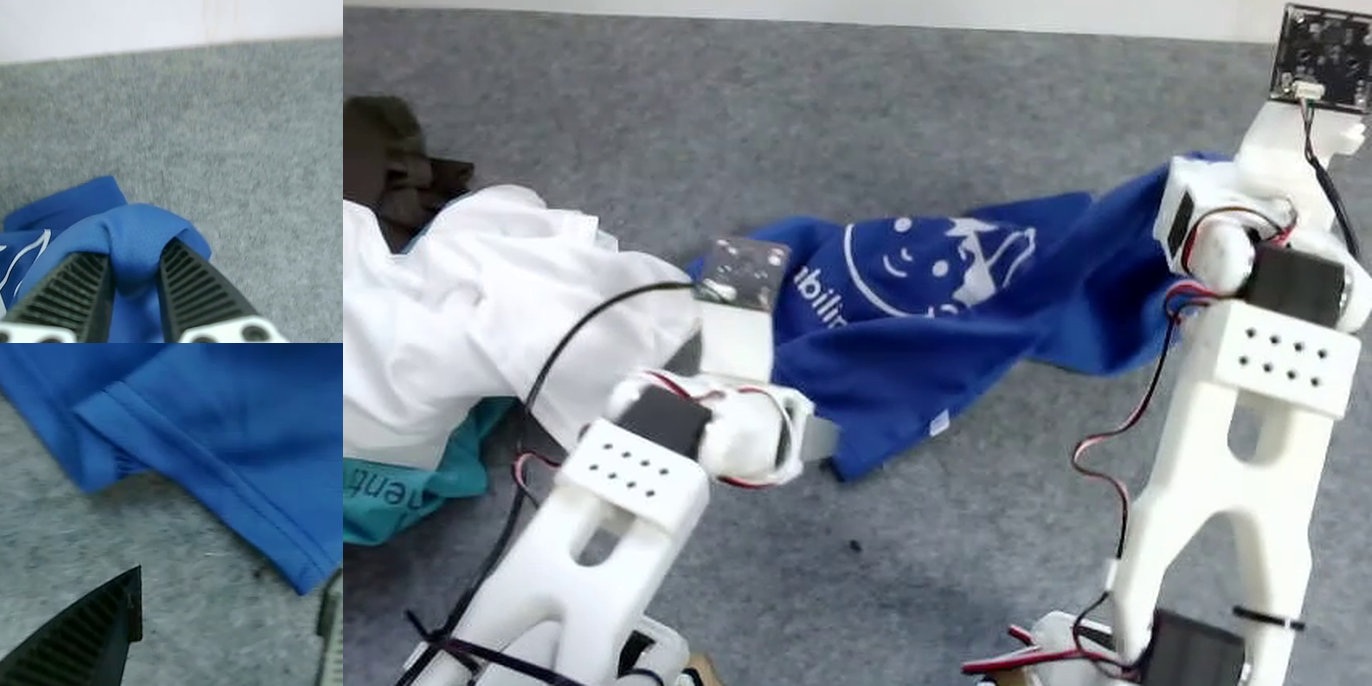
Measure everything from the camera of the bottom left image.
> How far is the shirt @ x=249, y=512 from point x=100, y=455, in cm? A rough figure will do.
Looks like 6 cm.
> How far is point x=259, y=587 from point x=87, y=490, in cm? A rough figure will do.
Looks like 7 cm.
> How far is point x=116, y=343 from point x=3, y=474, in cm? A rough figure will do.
Looks like 6 cm.
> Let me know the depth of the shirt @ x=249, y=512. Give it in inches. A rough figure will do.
Estimated at 7 in.
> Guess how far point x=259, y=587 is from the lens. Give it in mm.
Close to 176 mm.
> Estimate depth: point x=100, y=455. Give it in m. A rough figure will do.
Depth: 0.16 m.
